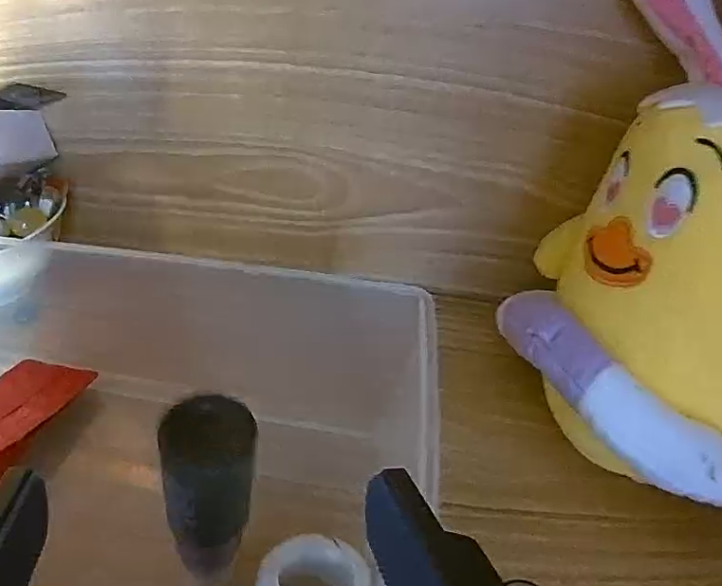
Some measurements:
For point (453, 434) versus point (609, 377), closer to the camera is point (609, 377).
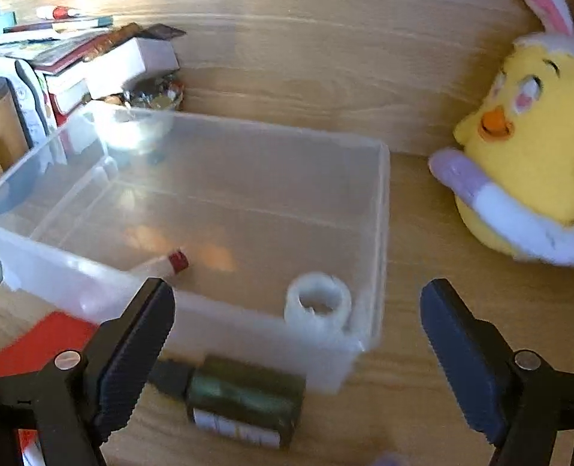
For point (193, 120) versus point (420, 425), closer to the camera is point (420, 425).
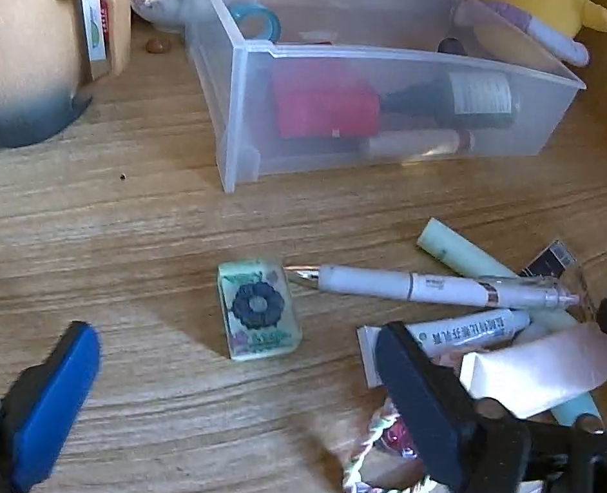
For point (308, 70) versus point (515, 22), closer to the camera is point (308, 70).
